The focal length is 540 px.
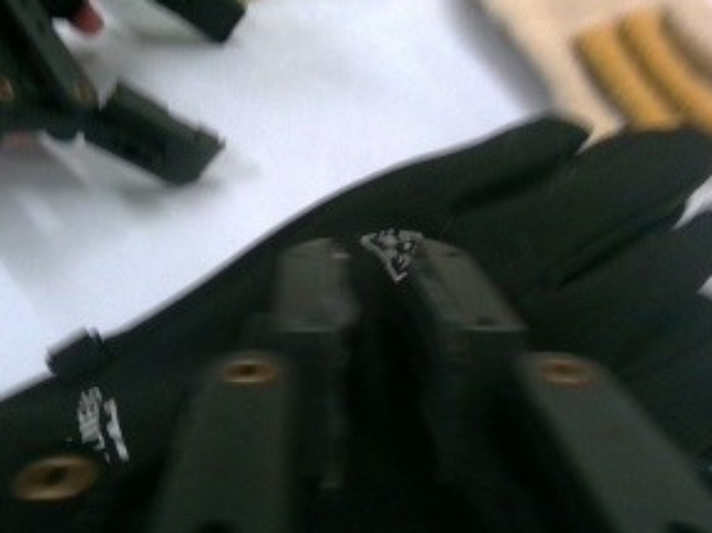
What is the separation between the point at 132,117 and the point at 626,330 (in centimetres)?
15.0

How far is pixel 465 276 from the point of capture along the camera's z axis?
3.65 inches

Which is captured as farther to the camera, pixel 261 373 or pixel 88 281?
pixel 88 281

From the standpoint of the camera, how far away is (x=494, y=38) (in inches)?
9.53

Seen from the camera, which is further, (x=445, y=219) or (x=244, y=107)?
(x=244, y=107)

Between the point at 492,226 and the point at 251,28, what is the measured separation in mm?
169

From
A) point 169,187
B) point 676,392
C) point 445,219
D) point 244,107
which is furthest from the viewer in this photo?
point 244,107

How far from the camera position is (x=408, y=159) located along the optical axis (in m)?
0.20

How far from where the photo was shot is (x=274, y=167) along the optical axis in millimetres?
196

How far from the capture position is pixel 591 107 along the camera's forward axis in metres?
0.20

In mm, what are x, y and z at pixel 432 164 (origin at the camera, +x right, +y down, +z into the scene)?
(24, -32, 170)

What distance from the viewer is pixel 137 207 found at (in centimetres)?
18.6

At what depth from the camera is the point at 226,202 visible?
186 mm

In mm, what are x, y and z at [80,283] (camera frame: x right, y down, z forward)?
(-88, 6, 167)

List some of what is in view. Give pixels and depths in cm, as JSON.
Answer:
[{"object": "black glove", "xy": [549, 194], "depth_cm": 16.1}, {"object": "beige glove", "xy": [599, 18], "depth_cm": 21.0}]

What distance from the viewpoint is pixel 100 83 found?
0.23 meters

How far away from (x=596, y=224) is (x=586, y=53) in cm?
8.7

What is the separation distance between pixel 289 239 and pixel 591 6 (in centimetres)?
15.5
